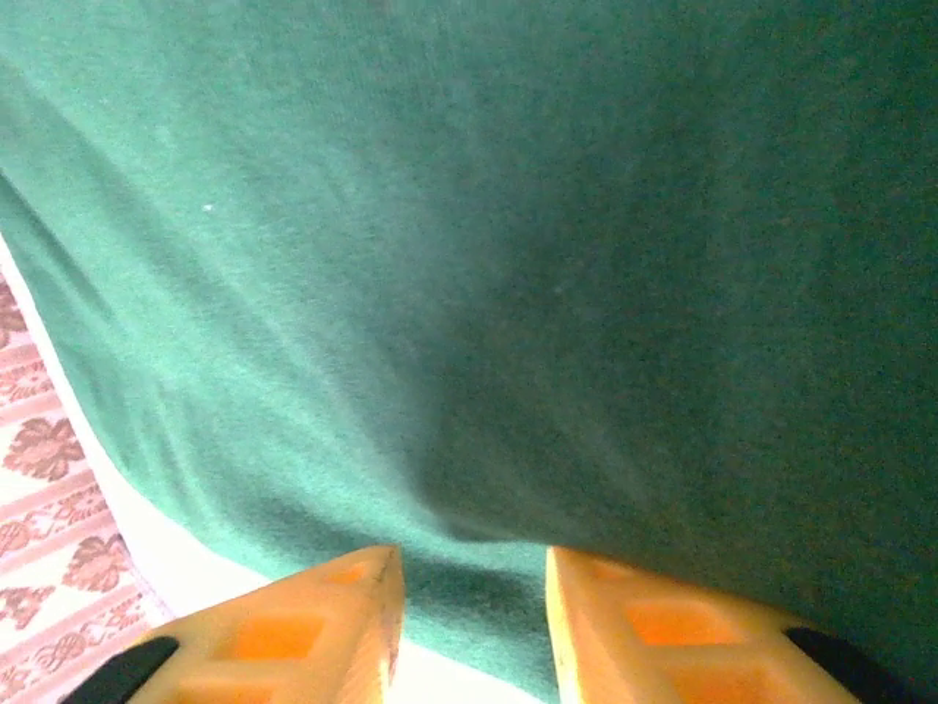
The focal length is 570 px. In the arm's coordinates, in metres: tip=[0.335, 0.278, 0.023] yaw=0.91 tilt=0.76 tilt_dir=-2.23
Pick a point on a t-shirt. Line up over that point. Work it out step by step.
T-shirt: pixel (513, 264)
Spot straight below the gripper: (505, 549)
Gap right in the image ≈ -0.001 m
Gap up in the image ≈ 0.050 m
Image right, in the arm's axes = (cos(yaw), sin(yaw)) = (cos(0.91), sin(0.91)) = (0.614, 0.790)
Image up, in the arm's axes = (-sin(yaw), cos(yaw)) = (-0.790, 0.614)
Move = gap right × image right + gap up × image up = -0.001 × (0.614, 0.790) + 0.050 × (-0.790, 0.614) = (-0.040, 0.030) m
New position = tip + move = (0.335, 0.278) + (-0.040, 0.030) = (0.295, 0.308) m
Distance to move = √((-0.040)² + 0.030²) = 0.050 m
Lined up before the move (within 0.02 m)? 0.050 ≥ 0.02, so no
